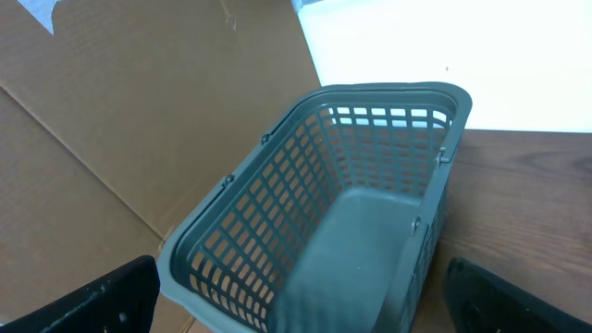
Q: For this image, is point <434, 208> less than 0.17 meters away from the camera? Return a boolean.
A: False
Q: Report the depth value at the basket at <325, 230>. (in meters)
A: 0.649 meters.
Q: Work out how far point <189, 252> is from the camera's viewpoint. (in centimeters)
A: 39.7 centimeters.
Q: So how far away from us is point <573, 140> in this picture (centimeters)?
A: 62.4 centimeters.
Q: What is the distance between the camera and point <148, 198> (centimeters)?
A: 50.4 centimeters.
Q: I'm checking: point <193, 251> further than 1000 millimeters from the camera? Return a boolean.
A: False
